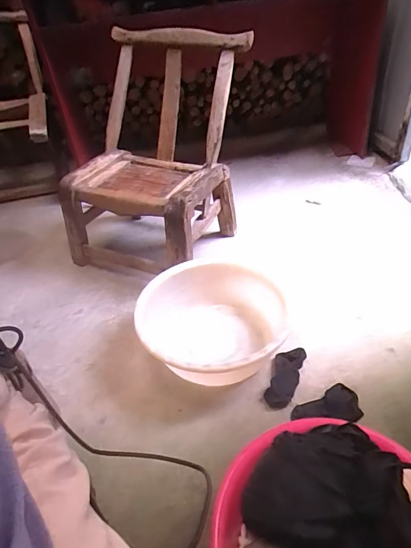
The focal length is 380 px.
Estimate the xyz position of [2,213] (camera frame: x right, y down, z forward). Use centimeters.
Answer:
(-85.9, -25.7, 161.2)

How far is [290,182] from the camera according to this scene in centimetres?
158.2

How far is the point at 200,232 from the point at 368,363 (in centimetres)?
56.1

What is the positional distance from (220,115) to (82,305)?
663 millimetres

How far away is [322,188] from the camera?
1.518 m

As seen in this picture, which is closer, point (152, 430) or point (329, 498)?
point (329, 498)

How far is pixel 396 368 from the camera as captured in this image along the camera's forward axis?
88.2 centimetres

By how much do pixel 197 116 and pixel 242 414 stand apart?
5.407ft

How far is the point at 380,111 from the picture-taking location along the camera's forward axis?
1.603 metres

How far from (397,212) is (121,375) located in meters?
1.102

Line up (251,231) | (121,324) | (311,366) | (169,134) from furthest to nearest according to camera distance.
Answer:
(251,231) > (169,134) > (121,324) > (311,366)

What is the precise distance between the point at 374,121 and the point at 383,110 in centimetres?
5.3

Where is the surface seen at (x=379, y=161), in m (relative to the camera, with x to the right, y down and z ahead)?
(0.733, -0.476, 1.592)

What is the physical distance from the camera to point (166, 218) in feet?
3.298

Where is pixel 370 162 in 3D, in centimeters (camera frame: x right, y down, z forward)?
(70.6, -47.9, 161.8)

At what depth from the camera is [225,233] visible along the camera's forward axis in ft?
4.259

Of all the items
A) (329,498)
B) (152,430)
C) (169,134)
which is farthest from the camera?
(169,134)

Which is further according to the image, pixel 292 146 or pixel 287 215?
pixel 292 146

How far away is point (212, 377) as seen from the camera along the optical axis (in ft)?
2.805

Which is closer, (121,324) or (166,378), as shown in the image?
(166,378)

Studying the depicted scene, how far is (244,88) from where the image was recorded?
1.953 meters

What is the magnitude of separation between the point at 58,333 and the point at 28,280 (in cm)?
30.9

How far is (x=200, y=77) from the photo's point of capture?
69.02 inches
